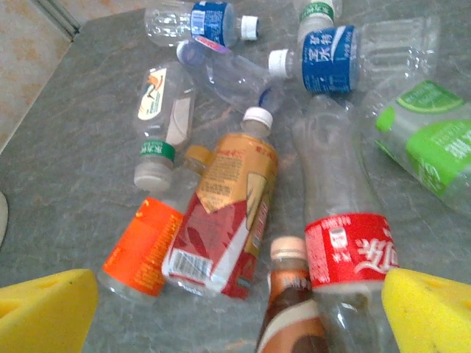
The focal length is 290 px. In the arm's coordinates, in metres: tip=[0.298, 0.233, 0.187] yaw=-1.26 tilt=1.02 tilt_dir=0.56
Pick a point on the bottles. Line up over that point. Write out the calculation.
Bottles: pixel (224, 213)
Where the gripper would land: (309, 311)
Error right in the picture ≈ -0.056 m
Error up in the picture ≈ 0.072 m
Picture right, in the arm's axes = (cos(yaw), sin(yaw)) = (cos(-1.26), sin(-1.26)) = (0.306, -0.952)
Picture up, in the arm's axes = (-sin(yaw), cos(yaw)) = (0.952, 0.306)
Move = error right × picture right + error up × picture up = -0.056 × (0.306, -0.952) + 0.072 × (0.952, 0.306) = (0.051, 0.075) m
Target = tip + move = (0.298, 0.233) + (0.051, 0.075) = (0.349, 0.308) m
Distance to move = √(0.051² + 0.075²) = 0.091 m
Lined up already (within 0.02 m)? 0.091 ≥ 0.02, so no
